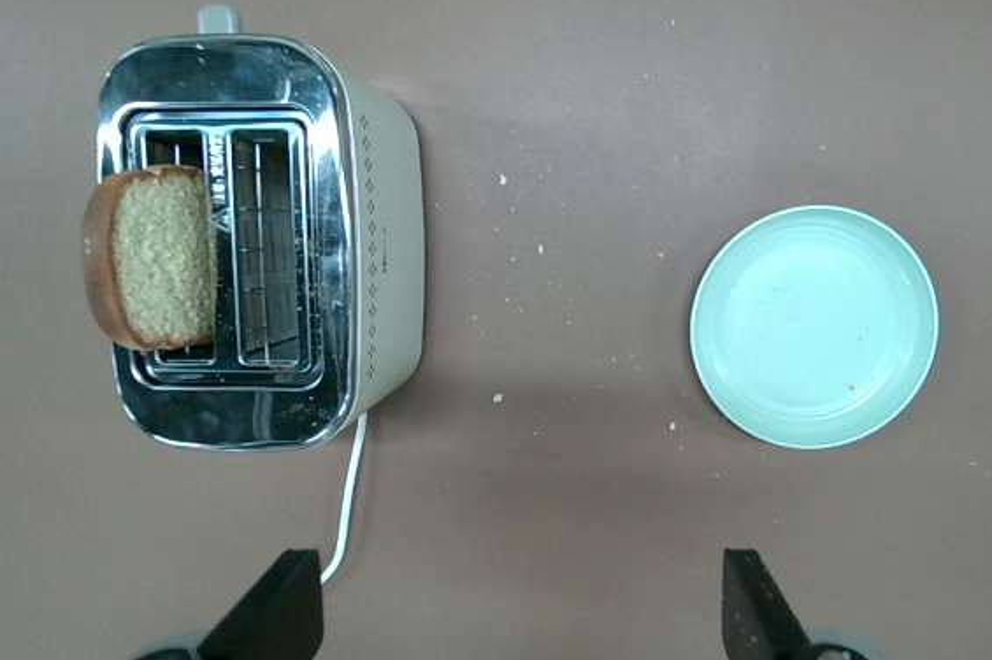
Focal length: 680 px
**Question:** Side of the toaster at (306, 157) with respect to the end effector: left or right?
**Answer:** left

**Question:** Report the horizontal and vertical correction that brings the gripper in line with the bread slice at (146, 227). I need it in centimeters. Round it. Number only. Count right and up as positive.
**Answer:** [-22, 9]

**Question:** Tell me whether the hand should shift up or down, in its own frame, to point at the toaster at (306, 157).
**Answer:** up

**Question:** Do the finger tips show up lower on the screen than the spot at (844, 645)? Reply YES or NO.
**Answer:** NO.

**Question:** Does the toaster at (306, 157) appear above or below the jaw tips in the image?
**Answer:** Above.

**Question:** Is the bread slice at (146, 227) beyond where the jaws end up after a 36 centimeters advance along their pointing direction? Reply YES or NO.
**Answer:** NO.

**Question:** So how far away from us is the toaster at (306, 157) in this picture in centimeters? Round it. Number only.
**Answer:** 39

